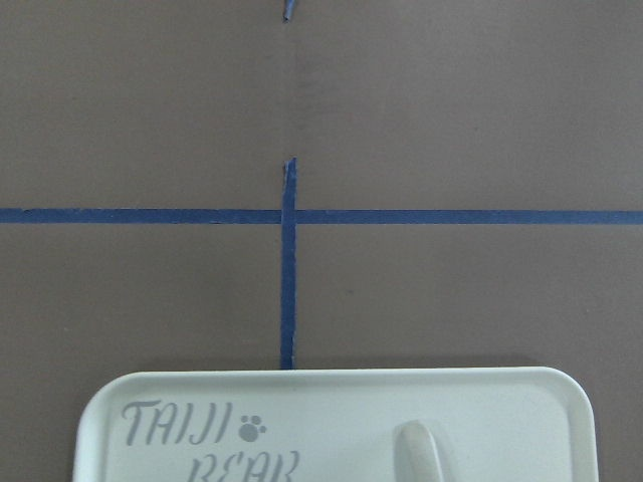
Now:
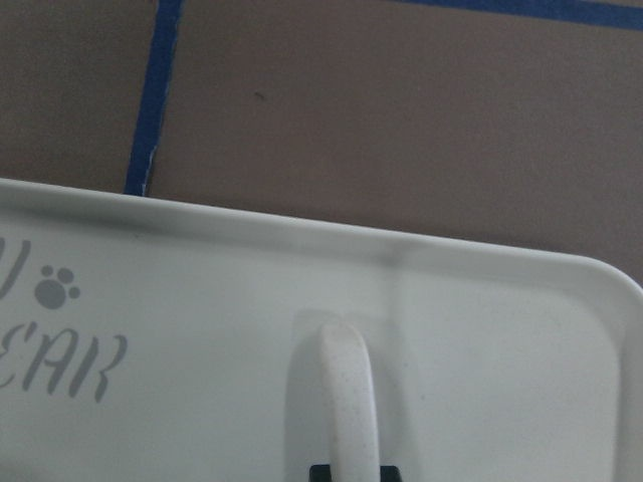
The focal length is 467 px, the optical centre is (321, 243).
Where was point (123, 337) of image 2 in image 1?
[296, 452]
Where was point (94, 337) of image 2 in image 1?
[279, 455]
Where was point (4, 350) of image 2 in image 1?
[226, 472]
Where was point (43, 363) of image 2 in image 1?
[251, 475]
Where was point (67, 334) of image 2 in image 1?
[263, 455]
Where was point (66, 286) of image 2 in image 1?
[257, 426]
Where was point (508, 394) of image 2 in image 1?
[511, 448]
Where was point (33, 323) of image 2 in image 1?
[241, 452]
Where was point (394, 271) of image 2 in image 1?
[441, 388]
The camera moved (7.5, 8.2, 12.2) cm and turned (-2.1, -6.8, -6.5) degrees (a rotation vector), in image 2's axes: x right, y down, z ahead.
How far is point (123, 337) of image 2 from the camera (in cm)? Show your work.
Same point in image 1: (296, 452)
Lens distortion: small
With the camera's turn undone = (296, 452) rotated by (2.1, 6.8, 6.5) degrees = (329, 430)
Disparity in x = 329 - 123 = 206 px
Pixels from centre = 329 - 321 = 8 px
Depth = (focal length * move right - pixels from centre * move ahead) / disparity = (467 * 7.5 - 8 * 12.2) / 206 = (3502.5 - 97.6) / 206 = 3404.9 / 206 = 16.5 cm
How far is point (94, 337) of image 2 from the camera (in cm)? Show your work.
Same point in image 1: (279, 455)
Lens distortion: small
With the camera's turn undone = (279, 455) rotated by (2.1, 6.8, 6.5) degrees = (312, 431)
Disparity in x = 312 - 94 = 218 px
Pixels from centre = 312 - 321 = -9 px
Depth = (focal length * move right - pixels from centre * move ahead) / disparity = (467 * 7.5 - (-9) * 12.2) / 218 = (3502.5 - (-109.8)) / 218 = 3612.3 / 218 = 16.6 cm
